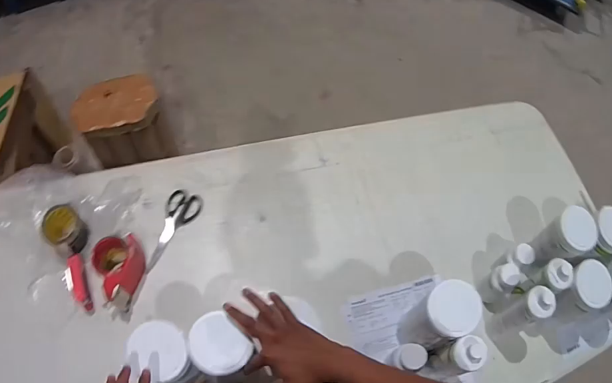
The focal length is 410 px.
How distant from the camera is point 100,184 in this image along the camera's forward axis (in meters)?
0.840

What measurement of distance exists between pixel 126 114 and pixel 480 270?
1.161 m

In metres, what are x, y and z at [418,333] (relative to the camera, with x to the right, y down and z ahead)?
(0.207, 0.261, 0.701)

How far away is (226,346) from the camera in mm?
566

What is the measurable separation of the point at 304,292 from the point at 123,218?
43.4 cm

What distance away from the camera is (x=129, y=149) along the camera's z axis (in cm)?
135.0

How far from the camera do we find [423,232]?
88.8 cm

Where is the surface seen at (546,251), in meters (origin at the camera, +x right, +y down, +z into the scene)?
(0.495, 0.130, 0.734)

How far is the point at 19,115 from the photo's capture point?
1.089 metres

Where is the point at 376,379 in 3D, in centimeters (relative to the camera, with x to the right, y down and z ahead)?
(8.9, 23.2, 46.6)

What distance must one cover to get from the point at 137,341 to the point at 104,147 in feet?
3.132

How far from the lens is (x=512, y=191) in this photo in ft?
3.033

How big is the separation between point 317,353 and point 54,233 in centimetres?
62.7

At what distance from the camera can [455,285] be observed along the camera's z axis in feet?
2.079

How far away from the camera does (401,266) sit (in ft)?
2.739

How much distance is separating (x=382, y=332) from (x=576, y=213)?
45.6cm

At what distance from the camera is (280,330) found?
53.0 centimetres
